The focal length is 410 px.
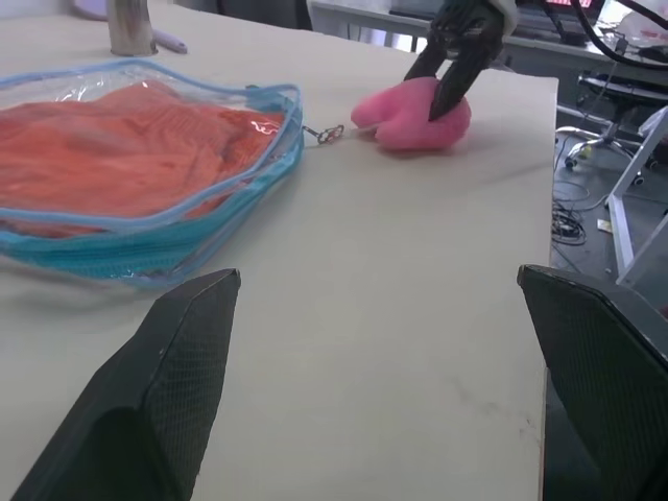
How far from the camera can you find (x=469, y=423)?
0.17 m

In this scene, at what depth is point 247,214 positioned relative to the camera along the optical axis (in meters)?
0.27

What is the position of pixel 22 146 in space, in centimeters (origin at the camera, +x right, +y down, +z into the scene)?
(-18.8, -6.4, 24.8)

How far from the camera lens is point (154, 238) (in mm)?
191

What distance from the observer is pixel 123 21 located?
536 mm

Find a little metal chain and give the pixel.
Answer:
(327, 132)

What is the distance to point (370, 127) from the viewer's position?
0.38m

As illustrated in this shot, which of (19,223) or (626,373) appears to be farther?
(19,223)

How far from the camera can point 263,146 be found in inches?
11.49

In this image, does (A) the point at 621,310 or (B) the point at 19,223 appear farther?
(B) the point at 19,223

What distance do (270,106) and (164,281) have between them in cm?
22.2

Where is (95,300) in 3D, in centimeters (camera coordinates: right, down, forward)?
(-11.7, 2.4, 20.3)

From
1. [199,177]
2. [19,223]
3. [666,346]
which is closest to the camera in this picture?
[666,346]

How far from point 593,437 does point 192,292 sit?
7.6 cm

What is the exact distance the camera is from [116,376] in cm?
5.9

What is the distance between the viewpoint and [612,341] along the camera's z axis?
0.07 metres

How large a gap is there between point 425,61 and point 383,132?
8.9 centimetres

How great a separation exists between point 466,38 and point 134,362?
0.36m
